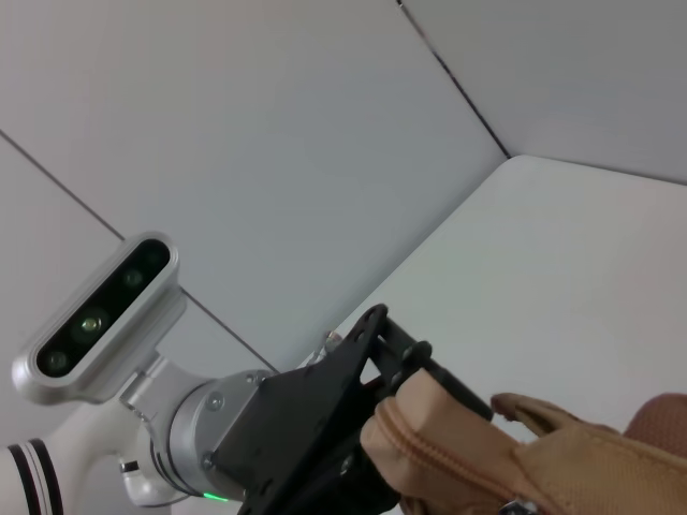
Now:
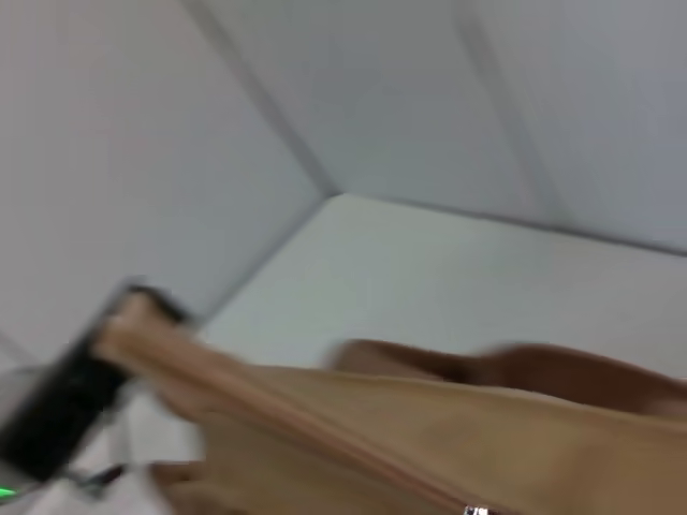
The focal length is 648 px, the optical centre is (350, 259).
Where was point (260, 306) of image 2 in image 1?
[425, 274]
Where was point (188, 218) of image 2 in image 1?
[354, 179]
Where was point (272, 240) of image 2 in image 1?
[437, 204]
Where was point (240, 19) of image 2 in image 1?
out of view
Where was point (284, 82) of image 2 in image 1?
[465, 31]
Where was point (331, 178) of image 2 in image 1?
[505, 138]
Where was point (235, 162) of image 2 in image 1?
[404, 120]
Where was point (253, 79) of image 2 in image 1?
[429, 30]
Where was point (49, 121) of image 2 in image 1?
[226, 78]
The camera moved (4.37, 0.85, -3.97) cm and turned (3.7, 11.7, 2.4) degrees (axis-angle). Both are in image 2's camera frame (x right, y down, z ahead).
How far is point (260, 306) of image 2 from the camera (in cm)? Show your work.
Match in image 1: (425, 274)
Lens distortion: small
Without the rotation = (425, 274) rotated by (-3.7, -11.7, -2.4) degrees = (294, 316)
Disparity in x = 294 − 260 = 34 px
Pixels from centre = 294 − 350 = -56 px
Depth = (focal length × move right − pixels from centre × move ahead) ÷ disparity = (648 × 4.37 − (-56) × (-3.97)) ÷ 34 = (2831.76 − 222.32) ÷ 34 = 2609.44 ÷ 34 = 76.7 cm
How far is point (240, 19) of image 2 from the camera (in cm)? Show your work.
Match in image 1: out of view, so can't triangulate
Depth by eye ≈ 72.9 cm
